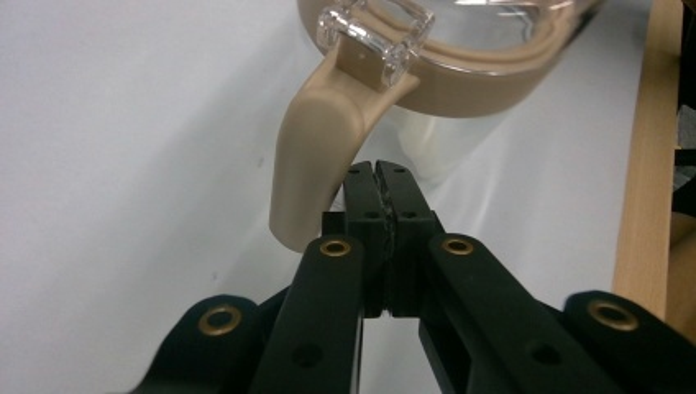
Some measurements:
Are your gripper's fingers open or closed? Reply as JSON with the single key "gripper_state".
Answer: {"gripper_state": "closed"}
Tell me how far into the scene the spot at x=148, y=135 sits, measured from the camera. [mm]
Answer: 159 mm
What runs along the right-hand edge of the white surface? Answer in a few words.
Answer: A light wooden strip
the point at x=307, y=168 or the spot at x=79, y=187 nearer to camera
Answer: the point at x=307, y=168
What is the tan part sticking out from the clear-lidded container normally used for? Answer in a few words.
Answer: Holding and lifting the container
